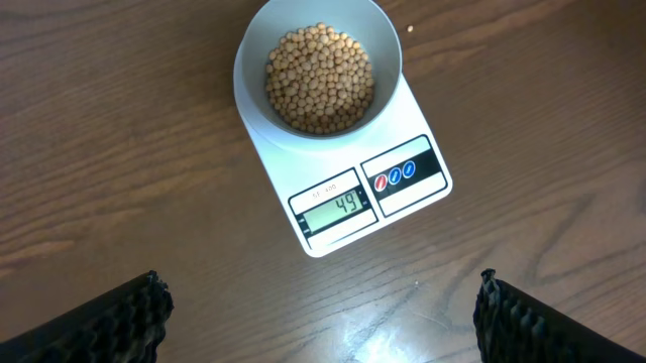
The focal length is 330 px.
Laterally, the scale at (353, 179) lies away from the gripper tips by one inch to the right.
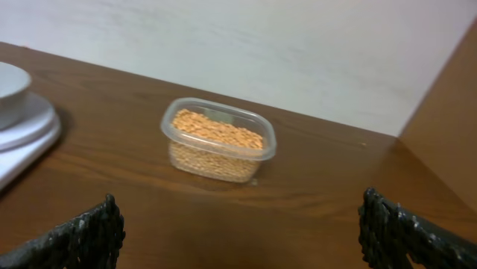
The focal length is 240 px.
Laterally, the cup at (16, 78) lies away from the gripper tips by eleven inches to the left.
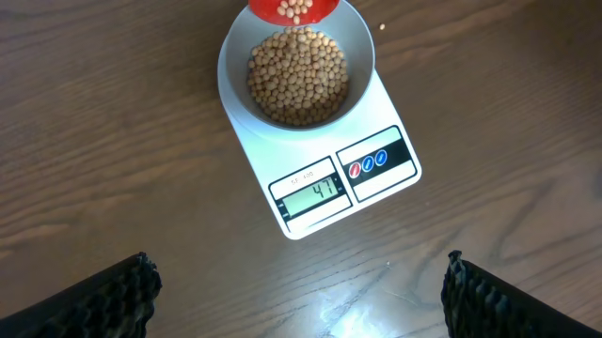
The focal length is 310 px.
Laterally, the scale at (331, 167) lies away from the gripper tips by one inch to the right.
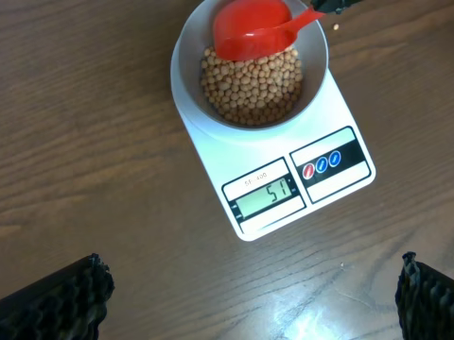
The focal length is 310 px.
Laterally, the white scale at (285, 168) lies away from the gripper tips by one inch to the right.
